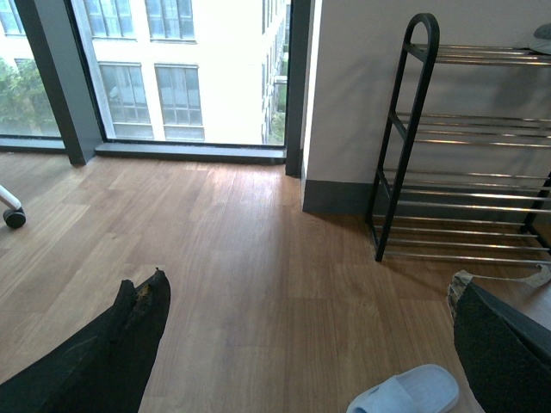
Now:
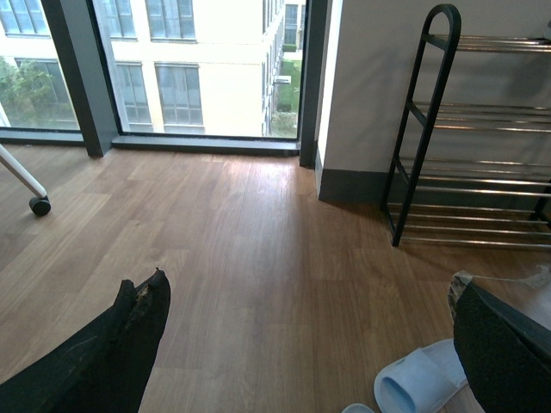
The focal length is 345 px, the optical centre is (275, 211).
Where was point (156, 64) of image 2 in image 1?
[155, 64]
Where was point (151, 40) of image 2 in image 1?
[151, 40]
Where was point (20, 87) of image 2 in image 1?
[18, 87]
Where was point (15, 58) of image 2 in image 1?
[15, 59]
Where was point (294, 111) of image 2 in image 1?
hidden
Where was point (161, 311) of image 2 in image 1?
on the gripper
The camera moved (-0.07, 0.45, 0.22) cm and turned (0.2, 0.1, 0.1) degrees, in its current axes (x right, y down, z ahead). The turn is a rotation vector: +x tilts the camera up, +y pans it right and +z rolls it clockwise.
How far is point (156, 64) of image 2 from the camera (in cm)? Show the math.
Match in image 1: (155, 64)
Lens distortion: small
With the camera's turn undone = (155, 64) rotated by (-0.2, -0.1, -0.1) degrees = (154, 66)
Shift in x = 154 − 156 = -2 px, too small to triangulate
Depth by eye ≈ 145.6 cm
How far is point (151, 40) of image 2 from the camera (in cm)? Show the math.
Match in image 1: (151, 40)
Lens distortion: small
With the camera's turn undone = (151, 40) rotated by (-0.2, -0.1, -0.1) degrees = (150, 42)
Shift in y = 42 − 40 = 2 px, too small to triangulate
Depth by eye ≈ 140.4 cm
